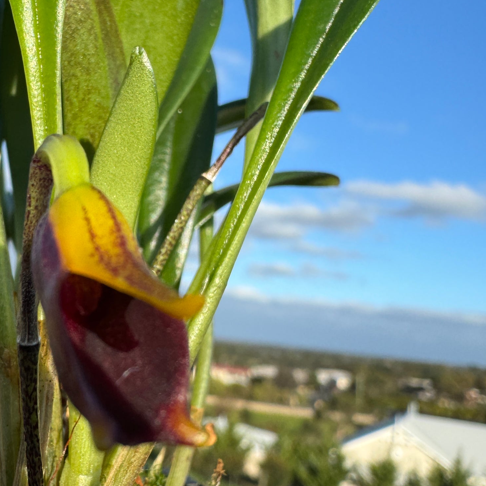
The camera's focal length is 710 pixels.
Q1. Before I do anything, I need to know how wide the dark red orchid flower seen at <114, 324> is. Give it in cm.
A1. Approximately 2.3 centimeters.

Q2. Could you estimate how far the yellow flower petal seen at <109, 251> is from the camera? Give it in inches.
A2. Its depth is about 4.0 inches.

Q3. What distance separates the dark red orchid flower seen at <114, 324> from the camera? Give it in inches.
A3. About 4.2 inches.

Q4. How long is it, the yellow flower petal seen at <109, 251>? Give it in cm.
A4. 2.6 centimeters.

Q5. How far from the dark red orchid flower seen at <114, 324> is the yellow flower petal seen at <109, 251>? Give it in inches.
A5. They're about 0.4 inches apart.

